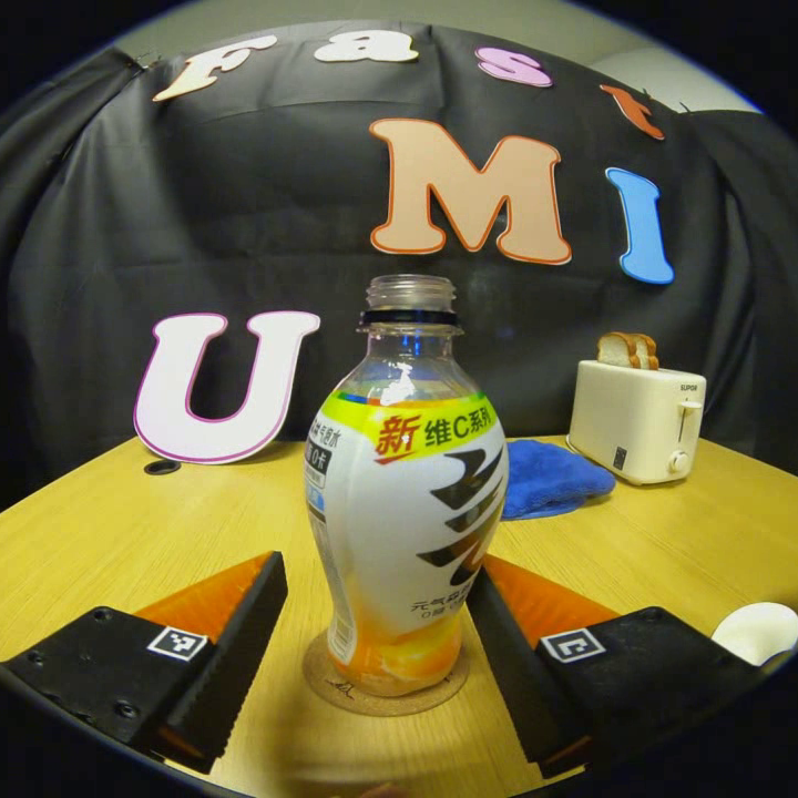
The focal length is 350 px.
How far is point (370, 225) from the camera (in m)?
0.50
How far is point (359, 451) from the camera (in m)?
0.08
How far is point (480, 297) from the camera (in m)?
0.54
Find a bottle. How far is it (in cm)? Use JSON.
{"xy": [407, 450], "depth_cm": 8.3}
